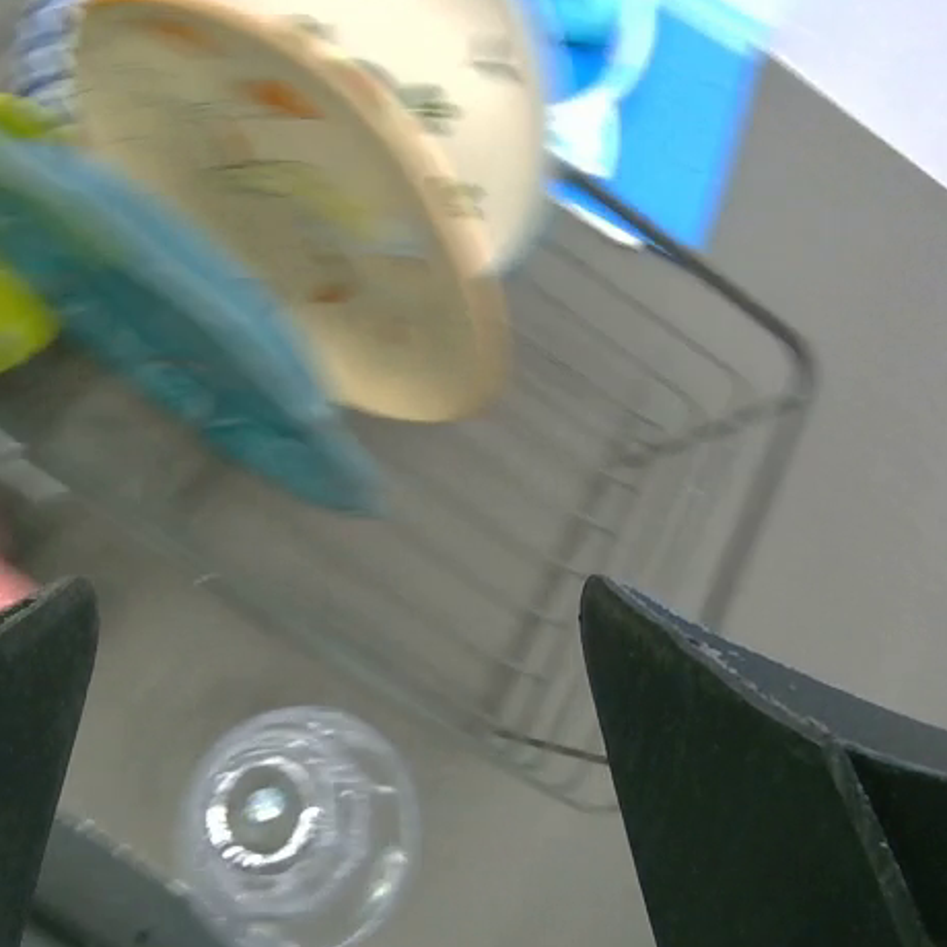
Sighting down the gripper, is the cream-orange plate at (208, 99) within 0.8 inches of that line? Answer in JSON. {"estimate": false}
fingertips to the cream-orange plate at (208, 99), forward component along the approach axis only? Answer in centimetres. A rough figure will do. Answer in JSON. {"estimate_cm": 21}
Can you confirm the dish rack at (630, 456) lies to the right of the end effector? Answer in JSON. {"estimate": true}
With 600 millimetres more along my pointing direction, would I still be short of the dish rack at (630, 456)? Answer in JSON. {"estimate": false}
